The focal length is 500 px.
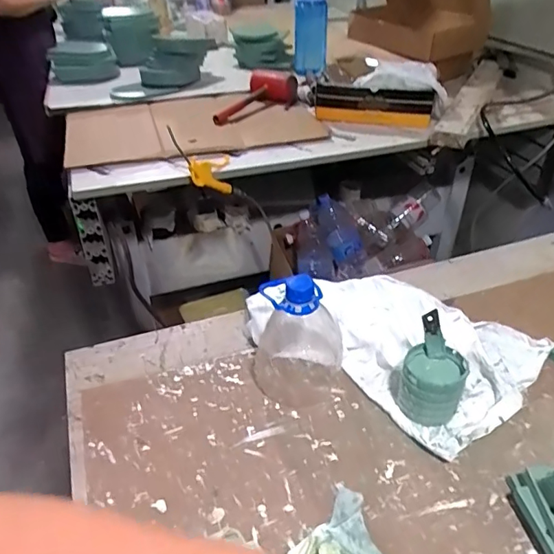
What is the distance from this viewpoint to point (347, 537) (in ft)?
1.416

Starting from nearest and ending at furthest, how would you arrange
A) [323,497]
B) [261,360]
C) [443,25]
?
[323,497]
[261,360]
[443,25]

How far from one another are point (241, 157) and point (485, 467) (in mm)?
885

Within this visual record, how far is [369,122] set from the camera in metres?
1.398

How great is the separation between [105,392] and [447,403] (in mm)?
384

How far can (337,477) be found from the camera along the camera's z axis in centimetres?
49.1

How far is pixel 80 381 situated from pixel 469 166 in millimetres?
1569

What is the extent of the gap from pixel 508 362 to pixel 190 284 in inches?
51.59

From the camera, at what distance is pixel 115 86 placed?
1607mm

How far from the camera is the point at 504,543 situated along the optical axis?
0.442m

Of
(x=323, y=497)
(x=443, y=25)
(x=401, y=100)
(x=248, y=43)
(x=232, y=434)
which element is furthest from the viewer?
(x=248, y=43)

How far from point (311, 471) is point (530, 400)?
26.9 cm

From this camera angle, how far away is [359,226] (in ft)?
5.107

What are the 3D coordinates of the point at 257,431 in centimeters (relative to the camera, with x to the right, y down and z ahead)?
(-2.1, 16.6, 53.7)

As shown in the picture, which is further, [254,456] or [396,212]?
[396,212]

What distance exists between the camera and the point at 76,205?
3.745 feet

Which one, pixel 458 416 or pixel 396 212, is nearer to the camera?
pixel 458 416

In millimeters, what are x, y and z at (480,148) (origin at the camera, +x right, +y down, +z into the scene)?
(672, -423, 1655)

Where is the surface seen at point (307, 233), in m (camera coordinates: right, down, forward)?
(0.101, -0.144, 1.650)

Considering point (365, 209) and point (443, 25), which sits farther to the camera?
point (365, 209)

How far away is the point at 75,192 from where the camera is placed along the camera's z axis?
1.129m

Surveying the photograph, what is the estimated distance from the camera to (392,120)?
1.413m

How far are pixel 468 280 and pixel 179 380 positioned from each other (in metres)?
0.466
